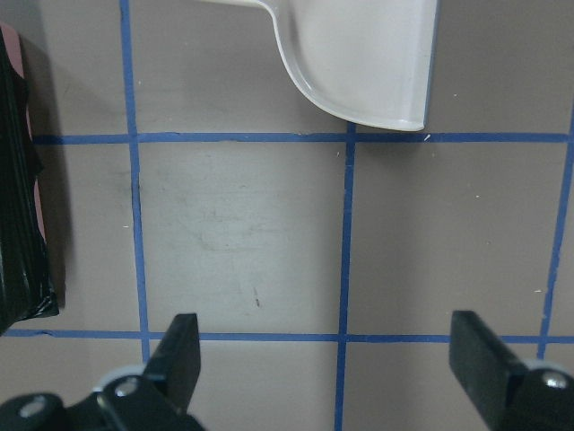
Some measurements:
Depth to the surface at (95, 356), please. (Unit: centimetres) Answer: 51.3
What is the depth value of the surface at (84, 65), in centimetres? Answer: 44.4
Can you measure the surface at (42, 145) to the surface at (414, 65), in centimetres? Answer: 41.1
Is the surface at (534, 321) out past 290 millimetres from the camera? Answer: Yes
